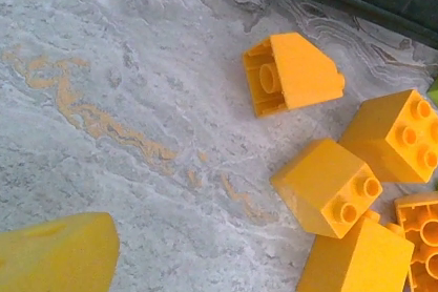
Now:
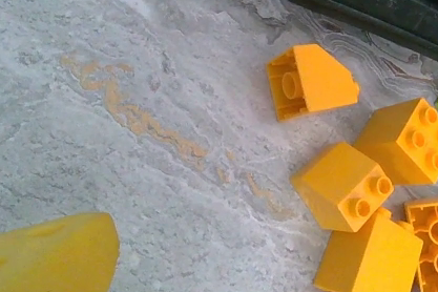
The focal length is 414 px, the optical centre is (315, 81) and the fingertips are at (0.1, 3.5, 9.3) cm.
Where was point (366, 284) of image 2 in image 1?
out of view
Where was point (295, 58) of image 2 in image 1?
[273, 49]
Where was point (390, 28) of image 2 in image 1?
[375, 11]
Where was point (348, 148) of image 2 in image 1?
[333, 145]
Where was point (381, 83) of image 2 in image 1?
[370, 72]
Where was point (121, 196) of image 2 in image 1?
[77, 208]
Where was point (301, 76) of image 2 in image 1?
[279, 69]
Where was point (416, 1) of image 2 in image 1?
out of view
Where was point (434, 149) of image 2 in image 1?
[426, 146]
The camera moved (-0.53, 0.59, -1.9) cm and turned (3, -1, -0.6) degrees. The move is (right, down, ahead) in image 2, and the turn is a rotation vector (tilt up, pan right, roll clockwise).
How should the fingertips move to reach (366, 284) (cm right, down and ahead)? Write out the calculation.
In image 1: out of view, so can't triangulate
Depth ≈ 17.9 cm
Right of the camera = (x − centre x) × depth ÷ focal length = (366 − 315) × 17.9 ÷ 414 = 2.2 cm
Down from the camera = (y − centre y) × depth ÷ focal length = (284 − 81) × 17.9 ÷ 414 = 8.8 cm
Offset = (right, down, depth) − fingertips = (2.2, 8.8, 17.9) − (0.1, 3.5, 9.3) = (2.1, 5.3, 8.6) cm
Between the fingers? no
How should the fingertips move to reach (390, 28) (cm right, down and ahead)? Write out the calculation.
In image 1: (375, 11)
Lens distortion: small
Without the rotation = (375, 11) rotated by (-3, 1, 0.6) degrees = (383, 34)
Disparity in x = 383 − 390 = -7 px, too small to triangulate
Depth ≈ 22.2 cm
Right of the camera = (x − centre x) × depth ÷ focal length = (390 − 315) × 22.2 ÷ 414 = 4.0 cm
Down from the camera = (y − centre y) × depth ÷ focal length = (28 − 81) × 22.2 ÷ 414 = -2.8 cm
Offset = (right, down, depth) − fingertips = (4.0, -2.8, 22.2) − (0.1, 3.5, 9.3) = (3.9, -6.3, 12.9) cm
Between the fingers? no
